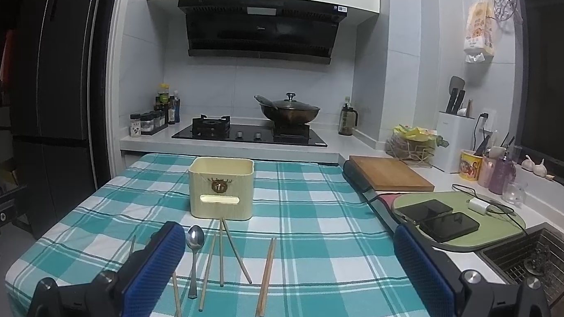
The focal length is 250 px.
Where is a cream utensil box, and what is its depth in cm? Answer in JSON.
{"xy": [220, 183], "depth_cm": 57.2}
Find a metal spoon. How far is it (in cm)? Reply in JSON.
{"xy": [195, 239], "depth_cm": 47.9}
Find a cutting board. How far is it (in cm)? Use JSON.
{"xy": [387, 174], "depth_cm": 78.3}
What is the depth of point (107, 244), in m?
0.41
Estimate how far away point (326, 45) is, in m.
1.39
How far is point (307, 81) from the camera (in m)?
1.58
